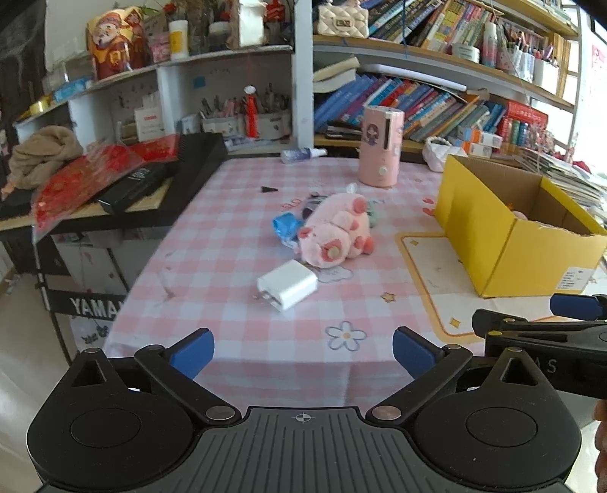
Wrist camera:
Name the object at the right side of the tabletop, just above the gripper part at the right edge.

An open yellow box

Along the viewing direction, how far away is point (93, 396) in m?

Its depth is about 0.055 metres.

farther from camera: the pink plush pig near (335, 237) than the pink checked tablecloth near (228, 235)?

no

I'd like to know the distance between point (164, 453) and the pink checked tablecloth near (228, 235). I need it in m.

Just about 0.394 metres.

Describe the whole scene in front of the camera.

A table with a pink and white checked cloth holds a pink plush pig, a white charger plug, a pink cylindrical object and an open yellow box. Shelves full of books, pens and other items stand behind it, and a cluttered dark surface with a red plastic bag is on the left. Black gripper parts with blue pads are visible along the bottom and right edge.

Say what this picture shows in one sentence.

A black gripper with blue pads faces a checked table with a plush pig, a white charger and a yellow box, with crowded bookshelves behind.

Compare the depth of the point near (95, 308) and the white charger plug near (288, 284). Which is farther?

My answer is the point near (95, 308).

